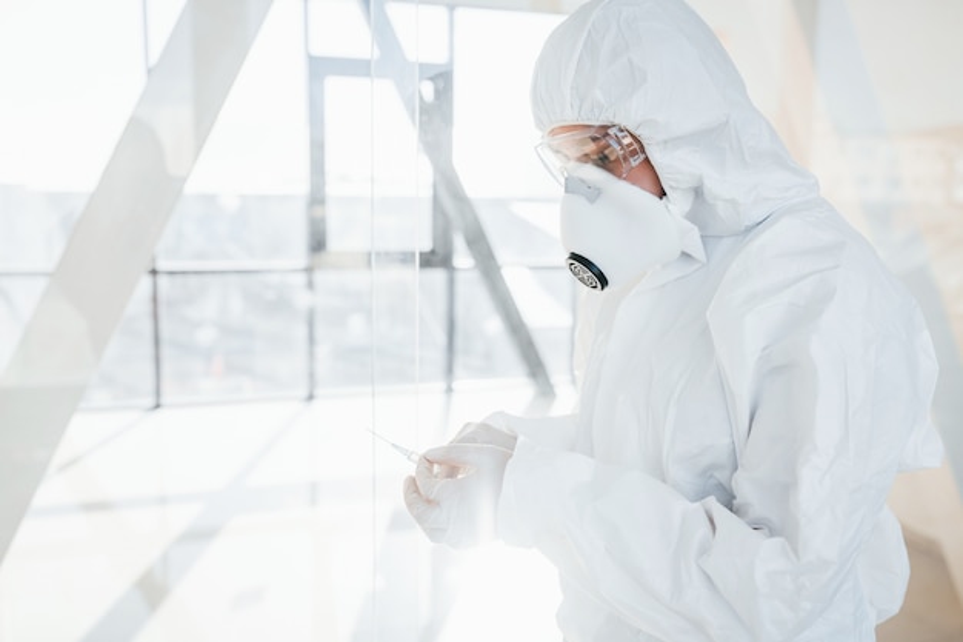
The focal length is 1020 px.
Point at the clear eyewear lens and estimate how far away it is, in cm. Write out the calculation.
Location: (591, 151)
Opposite edges: (537, 151), (640, 148)
Size in pixels = sqrt((640 - 537)^2 + (151 - 148)^2) = 103 px
True size: about 9.6 cm
Distance = focal length * true size / size in pixels = 1020 * 9.6 / 103 = 95.1 cm
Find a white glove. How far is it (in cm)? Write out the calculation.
Location: (457, 493)
Opposite edges: (433, 541), (483, 444)
Size in pixels = sqrt((483 - 433)^2 + (541 - 444)^2) = 109 px
True size: about 10.6 cm
Distance = focal length * true size / size in pixels = 1020 * 10.6 / 109 = 99.2 cm
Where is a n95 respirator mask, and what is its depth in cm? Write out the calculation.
Location: (614, 228)
Opposite edges: (565, 187), (660, 264)
Size in pixels = sqrt((660 - 565)^2 + (264 - 187)^2) = 122 px
True size: about 11.3 cm
Distance = focal length * true size / size in pixels = 1020 * 11.3 / 122 = 94.5 cm
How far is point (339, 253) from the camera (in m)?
1.339
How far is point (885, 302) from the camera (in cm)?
87.2
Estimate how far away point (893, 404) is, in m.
0.863
